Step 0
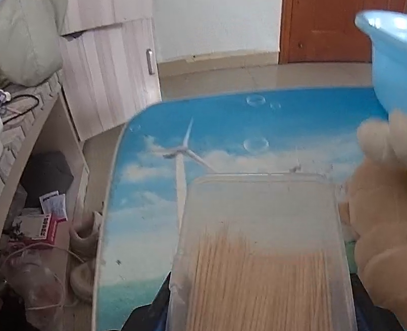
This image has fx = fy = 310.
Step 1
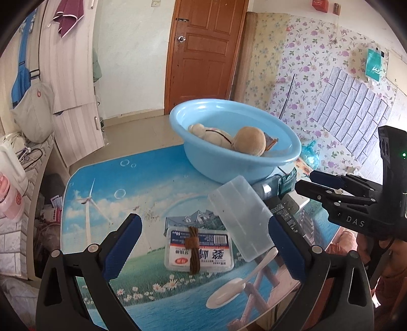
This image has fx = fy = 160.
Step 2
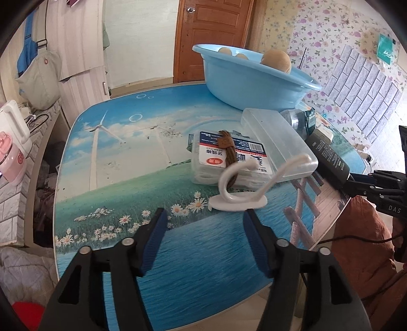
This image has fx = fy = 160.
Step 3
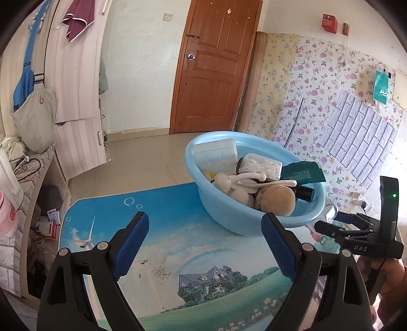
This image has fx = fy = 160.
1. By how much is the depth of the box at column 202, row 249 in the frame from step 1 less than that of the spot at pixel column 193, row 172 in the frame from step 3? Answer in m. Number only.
0.034
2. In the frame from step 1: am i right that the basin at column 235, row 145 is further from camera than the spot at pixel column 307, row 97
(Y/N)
N.
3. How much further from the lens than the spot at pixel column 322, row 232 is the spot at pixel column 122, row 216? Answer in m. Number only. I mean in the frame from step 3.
0.061
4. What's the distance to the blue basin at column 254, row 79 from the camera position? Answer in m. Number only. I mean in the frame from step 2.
0.176
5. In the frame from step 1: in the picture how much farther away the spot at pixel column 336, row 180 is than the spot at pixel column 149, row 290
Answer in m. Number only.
0.028
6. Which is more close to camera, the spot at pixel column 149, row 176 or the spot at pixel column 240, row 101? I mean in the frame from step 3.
spot at pixel column 149, row 176
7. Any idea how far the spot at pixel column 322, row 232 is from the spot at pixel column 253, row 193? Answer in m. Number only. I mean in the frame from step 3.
0.125
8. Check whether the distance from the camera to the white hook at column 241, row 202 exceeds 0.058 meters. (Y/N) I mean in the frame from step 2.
Y.
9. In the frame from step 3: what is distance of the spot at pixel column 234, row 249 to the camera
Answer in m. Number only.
0.211
